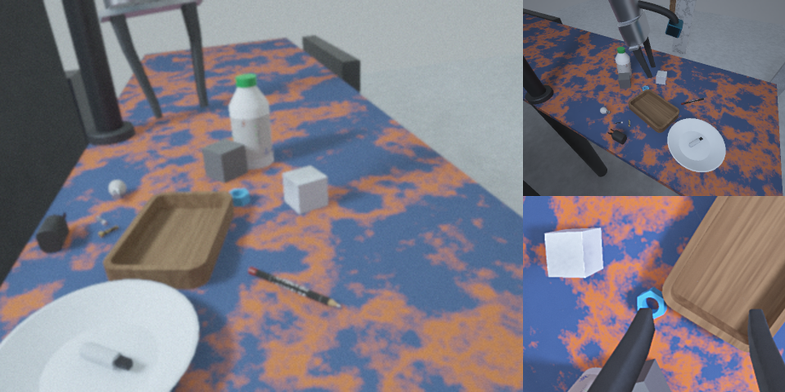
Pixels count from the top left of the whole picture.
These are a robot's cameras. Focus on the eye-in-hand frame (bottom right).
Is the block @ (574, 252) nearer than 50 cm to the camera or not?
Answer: yes
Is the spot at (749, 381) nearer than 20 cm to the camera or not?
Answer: no
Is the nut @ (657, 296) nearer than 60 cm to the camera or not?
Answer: yes
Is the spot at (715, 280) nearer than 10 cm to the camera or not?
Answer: no
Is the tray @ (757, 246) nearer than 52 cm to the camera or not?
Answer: yes
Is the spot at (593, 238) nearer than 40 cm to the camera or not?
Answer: yes
